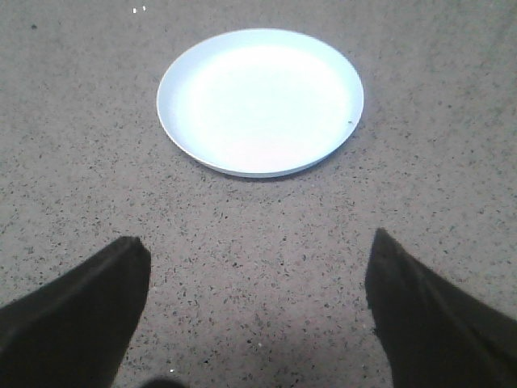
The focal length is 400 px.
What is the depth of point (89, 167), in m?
0.334
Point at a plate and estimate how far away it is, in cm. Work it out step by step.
Position in the image: (259, 103)
Opposite edges: (157, 103), (363, 103)
Size in pixels = 363 - 157 = 206 px
Actual size: about 18.1 cm
Depth = focal length * actual size / size in pixels = 400 * 18.1 / 206 = 35.1 cm
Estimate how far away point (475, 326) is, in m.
0.071
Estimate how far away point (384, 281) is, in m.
0.102
